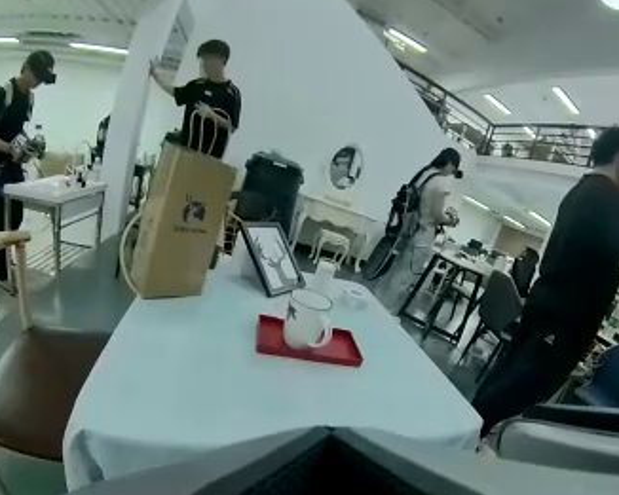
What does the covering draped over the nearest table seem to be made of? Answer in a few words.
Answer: Fabric, like a tablecloth
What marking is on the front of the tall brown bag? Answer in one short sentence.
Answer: It has a dark printed logo with a line of small lettering beneath it.
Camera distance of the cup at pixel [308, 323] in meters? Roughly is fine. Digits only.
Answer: 0.5
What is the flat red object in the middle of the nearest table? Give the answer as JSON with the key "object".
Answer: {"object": "tray"}
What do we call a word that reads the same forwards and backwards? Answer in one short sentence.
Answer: It is called a palindrome.
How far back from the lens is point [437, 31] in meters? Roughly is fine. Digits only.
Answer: 3.8
